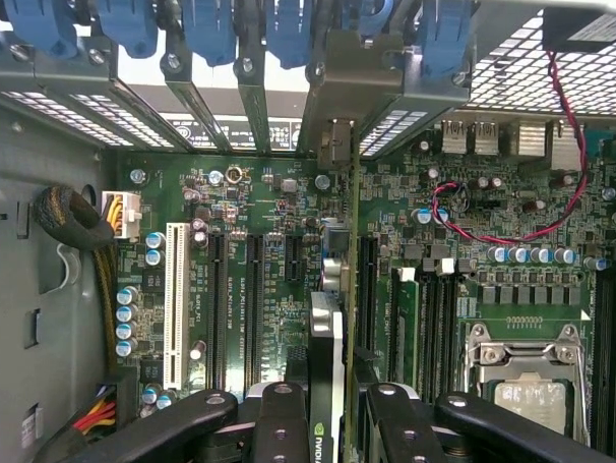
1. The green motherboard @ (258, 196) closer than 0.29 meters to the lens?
Yes.
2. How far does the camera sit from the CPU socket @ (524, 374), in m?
Looks like 0.226 meters.
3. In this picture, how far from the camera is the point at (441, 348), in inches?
It's roughly 8.9 inches from the lens.
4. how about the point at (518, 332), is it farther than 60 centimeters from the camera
No.
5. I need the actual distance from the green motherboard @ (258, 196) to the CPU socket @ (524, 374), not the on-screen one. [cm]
Estimated: 18.2 centimeters.
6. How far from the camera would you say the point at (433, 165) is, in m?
Its depth is about 0.225 meters.
